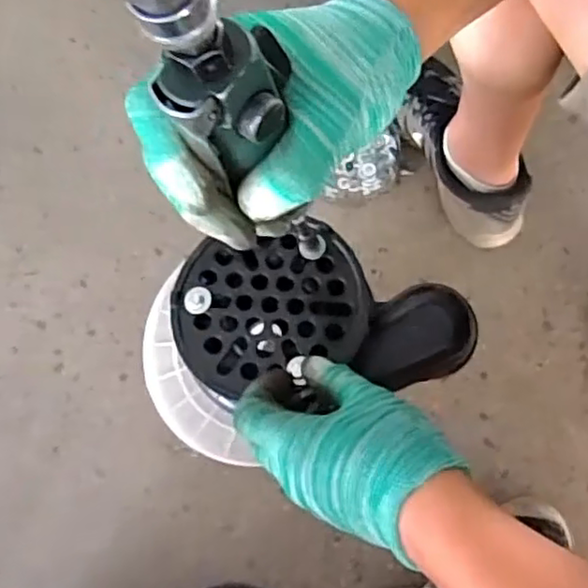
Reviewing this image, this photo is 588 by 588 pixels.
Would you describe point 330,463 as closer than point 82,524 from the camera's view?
Yes

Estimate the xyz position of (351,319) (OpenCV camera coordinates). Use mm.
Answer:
(45, 15, 455)

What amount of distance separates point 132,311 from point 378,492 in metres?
0.507

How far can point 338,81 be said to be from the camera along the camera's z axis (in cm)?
26.5

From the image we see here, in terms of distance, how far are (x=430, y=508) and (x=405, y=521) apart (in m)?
0.017

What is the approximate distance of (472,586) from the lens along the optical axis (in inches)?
11.78

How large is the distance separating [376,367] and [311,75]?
0.899 ft

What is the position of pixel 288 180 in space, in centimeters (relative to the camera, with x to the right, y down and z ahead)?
(0.0, -4.8, 25.9)

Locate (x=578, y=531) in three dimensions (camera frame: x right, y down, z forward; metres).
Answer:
(0.306, 0.246, 0.679)

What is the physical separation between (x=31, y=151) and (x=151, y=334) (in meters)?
0.418

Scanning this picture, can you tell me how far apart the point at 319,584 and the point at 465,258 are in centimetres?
38.8

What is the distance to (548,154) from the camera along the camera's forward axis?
0.757 metres

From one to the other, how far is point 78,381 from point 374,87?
2.024 ft

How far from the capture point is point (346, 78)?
0.874 ft

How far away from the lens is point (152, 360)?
0.560m

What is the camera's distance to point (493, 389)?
2.370ft

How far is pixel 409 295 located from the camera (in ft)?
1.658

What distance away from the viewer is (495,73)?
509 millimetres

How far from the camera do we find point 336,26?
0.273 m
